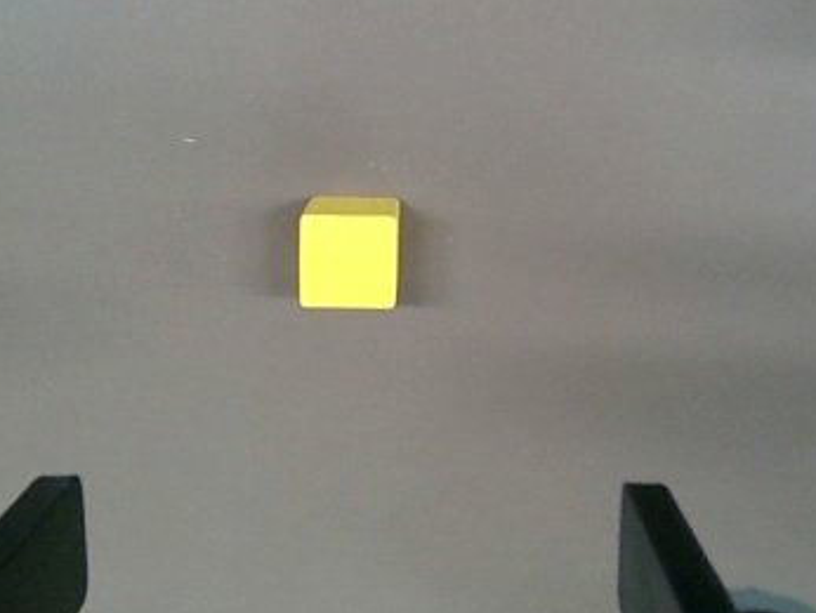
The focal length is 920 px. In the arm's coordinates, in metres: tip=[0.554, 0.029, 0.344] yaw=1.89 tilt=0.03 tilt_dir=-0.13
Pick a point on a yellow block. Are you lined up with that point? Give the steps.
Yellow block: at (350, 234)
Where the gripper would land: (403, 191)
Offset right in the picture ≈ -0.026 m
Offset up in the picture ≈ -0.014 m
Picture right, in the arm's axes = (cos(yaw), sin(yaw)) = (cos(1.89), sin(1.89)) = (-0.314, 0.949)
Picture up, in the arm's axes = (-sin(yaw), cos(yaw)) = (-0.949, -0.314)
Move = offset right × picture right + offset up × picture up = -0.026 × (-0.314, 0.949) + (-0.014) × (-0.949, -0.314) = (0.021, -0.020) m
Target = tip + move = (0.554, 0.029) + (0.021, -0.020) = (0.575, 0.009) m
Length of the move = √(0.021² + (-0.020)²) = 0.029 m
Lined up (within 0.02 m)? 0.029 ≥ 0.02, so no
